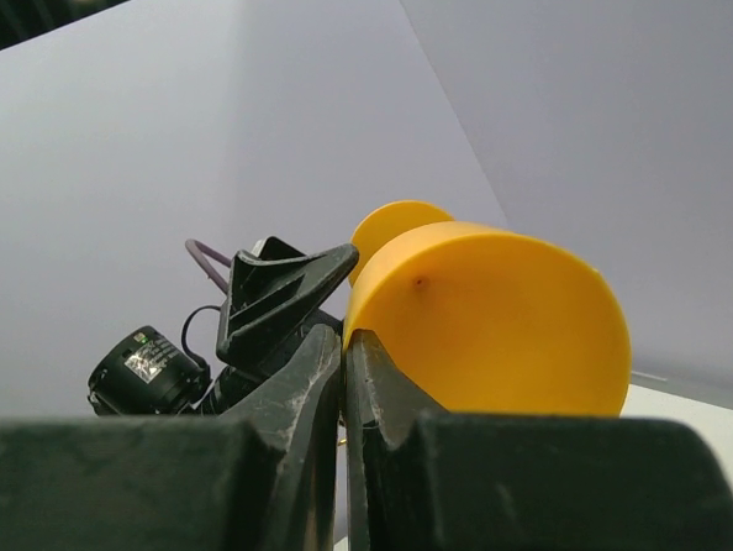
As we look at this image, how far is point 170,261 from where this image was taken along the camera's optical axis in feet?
2.390

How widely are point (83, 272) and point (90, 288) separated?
2.5cm

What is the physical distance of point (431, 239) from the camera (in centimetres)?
15.1

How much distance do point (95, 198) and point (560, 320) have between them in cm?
70.7

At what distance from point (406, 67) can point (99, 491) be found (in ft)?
3.012

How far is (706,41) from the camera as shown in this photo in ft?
1.658

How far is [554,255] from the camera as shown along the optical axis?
0.153m

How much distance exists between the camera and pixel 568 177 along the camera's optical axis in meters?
0.760

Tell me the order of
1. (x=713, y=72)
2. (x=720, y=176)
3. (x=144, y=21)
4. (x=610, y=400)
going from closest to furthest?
(x=610, y=400) → (x=713, y=72) → (x=720, y=176) → (x=144, y=21)

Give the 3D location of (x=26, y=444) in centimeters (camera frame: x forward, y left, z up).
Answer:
(3.1, 2.3, -1.1)

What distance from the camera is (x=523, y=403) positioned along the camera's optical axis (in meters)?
0.169

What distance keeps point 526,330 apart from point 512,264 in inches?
1.05

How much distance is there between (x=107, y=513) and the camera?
1.13 inches

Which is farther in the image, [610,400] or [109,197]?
[109,197]

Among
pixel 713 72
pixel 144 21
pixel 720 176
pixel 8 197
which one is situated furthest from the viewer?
pixel 144 21

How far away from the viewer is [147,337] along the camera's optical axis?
1.028 feet

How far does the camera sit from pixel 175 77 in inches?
28.43

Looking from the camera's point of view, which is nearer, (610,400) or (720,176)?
(610,400)

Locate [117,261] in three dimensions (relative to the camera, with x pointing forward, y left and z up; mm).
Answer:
(701, 367, 21)

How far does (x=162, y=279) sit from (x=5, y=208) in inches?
8.92

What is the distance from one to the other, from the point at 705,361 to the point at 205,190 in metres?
0.799

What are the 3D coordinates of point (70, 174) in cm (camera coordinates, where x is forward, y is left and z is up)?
(67.5, 42.3, 14.4)

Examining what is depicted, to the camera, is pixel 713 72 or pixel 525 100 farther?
pixel 525 100
